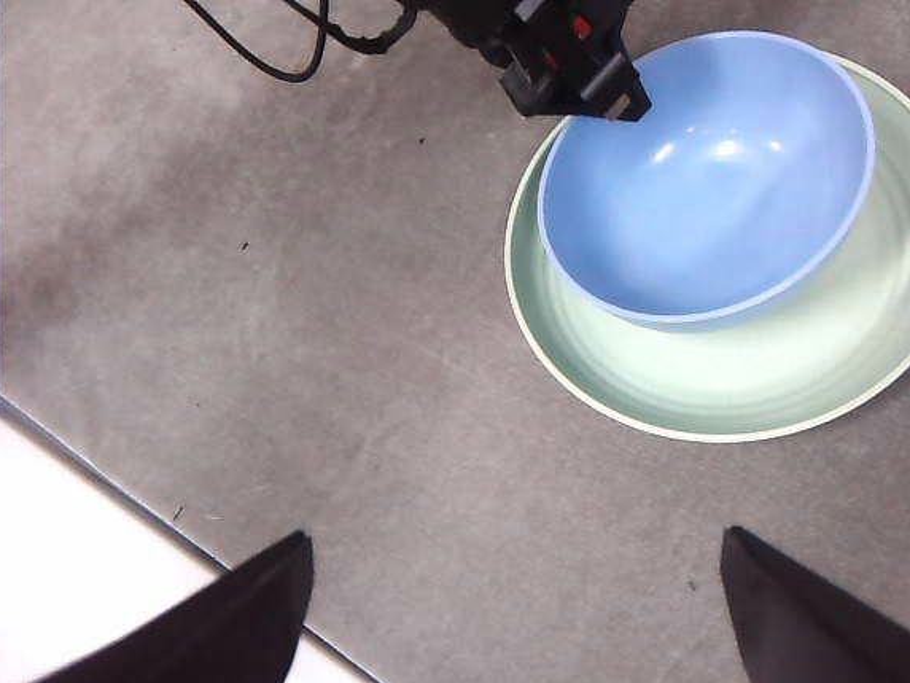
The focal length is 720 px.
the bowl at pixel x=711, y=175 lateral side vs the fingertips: Right
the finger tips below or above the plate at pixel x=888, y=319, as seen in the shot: Below
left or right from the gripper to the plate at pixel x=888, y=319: Right
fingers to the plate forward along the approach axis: 197 millimetres
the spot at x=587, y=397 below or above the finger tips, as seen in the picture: Above
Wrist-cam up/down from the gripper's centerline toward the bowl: Up
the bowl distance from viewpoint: 357 millimetres
